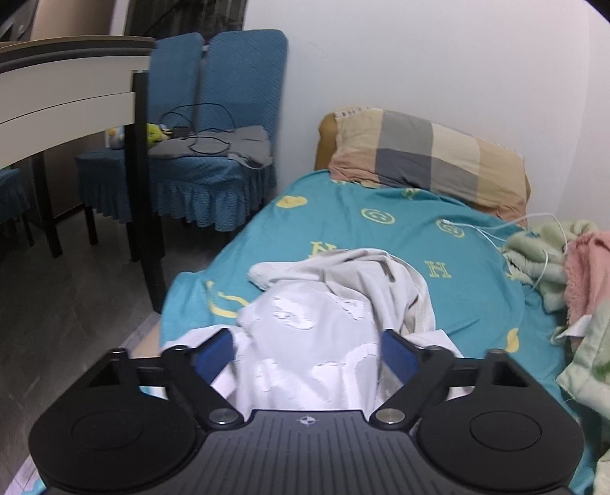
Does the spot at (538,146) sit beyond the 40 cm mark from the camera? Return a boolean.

true

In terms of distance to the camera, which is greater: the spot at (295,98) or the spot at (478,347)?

the spot at (295,98)

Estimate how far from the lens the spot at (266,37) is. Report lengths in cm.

roughly 88.5 cm

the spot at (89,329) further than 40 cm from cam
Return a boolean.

true

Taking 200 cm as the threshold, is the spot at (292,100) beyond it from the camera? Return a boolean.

false

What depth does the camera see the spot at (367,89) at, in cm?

roughly 93.7 cm

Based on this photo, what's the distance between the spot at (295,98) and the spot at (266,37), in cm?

roughly 31.5 cm

